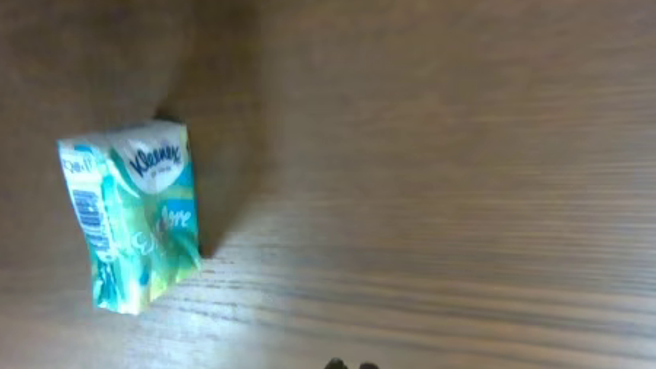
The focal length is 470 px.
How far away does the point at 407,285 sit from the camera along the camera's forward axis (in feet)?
0.663

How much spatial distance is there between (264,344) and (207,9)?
164mm

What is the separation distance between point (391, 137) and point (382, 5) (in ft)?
0.157

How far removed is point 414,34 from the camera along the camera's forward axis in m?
0.169

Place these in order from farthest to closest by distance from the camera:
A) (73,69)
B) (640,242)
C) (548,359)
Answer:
(73,69), (548,359), (640,242)

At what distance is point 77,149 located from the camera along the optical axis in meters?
0.180

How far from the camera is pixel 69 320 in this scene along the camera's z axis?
1.017ft

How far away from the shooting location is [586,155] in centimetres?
15.8

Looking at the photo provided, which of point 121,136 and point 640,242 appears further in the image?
point 121,136

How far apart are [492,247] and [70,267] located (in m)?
0.247

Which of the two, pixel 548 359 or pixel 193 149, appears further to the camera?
pixel 193 149

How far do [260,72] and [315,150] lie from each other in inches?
1.54

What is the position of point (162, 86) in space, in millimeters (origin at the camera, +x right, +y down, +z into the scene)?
(-75, -44, 221)

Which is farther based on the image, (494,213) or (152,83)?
(152,83)

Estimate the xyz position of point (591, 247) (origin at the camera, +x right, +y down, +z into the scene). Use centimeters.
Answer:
(9.6, 2.3, 16.6)

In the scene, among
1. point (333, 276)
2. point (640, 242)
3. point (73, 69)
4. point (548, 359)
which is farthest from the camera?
point (73, 69)

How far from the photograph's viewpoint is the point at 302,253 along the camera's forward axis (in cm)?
21.9

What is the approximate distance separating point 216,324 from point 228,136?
0.107m

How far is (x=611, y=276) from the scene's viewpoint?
166 millimetres

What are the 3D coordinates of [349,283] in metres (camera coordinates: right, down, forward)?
(0.010, 0.045, 0.214)

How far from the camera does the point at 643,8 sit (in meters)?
0.140

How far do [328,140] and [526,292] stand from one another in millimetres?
100

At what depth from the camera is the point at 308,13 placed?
0.183m
